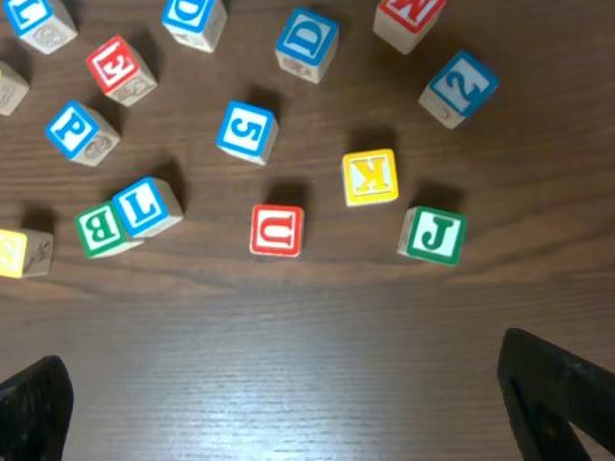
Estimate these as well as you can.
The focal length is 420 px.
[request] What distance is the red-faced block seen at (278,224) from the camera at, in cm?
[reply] 26.0 cm
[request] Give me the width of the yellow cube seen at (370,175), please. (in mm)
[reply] 30 mm
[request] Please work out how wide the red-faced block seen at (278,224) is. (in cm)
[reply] 3.2 cm
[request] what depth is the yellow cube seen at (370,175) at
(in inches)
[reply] 9.9 in
